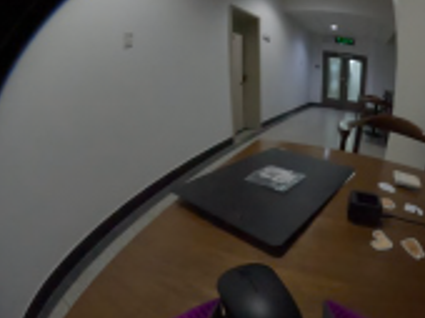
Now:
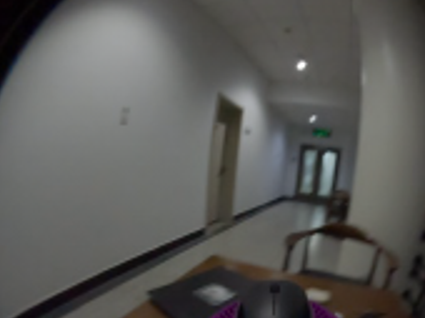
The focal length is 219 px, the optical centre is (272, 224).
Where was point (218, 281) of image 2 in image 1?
[275, 164]
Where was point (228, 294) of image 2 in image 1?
[294, 175]
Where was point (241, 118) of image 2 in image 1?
[258, 27]
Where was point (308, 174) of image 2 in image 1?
[334, 80]
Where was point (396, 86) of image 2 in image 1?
out of view
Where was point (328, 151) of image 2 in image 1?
[353, 58]
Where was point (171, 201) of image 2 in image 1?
[193, 113]
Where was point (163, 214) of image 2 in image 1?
[186, 127]
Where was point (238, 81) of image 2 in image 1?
out of view
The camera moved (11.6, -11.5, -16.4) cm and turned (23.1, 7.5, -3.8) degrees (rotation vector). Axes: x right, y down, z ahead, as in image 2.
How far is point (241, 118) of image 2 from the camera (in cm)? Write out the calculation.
Match in image 1: (258, 27)
Lens distortion: too large to triangulate
Estimated depth: about 346.7 cm
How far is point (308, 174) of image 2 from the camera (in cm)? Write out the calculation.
Match in image 1: (334, 80)
Lens distortion: too large to triangulate
Estimated depth: about 708.8 cm
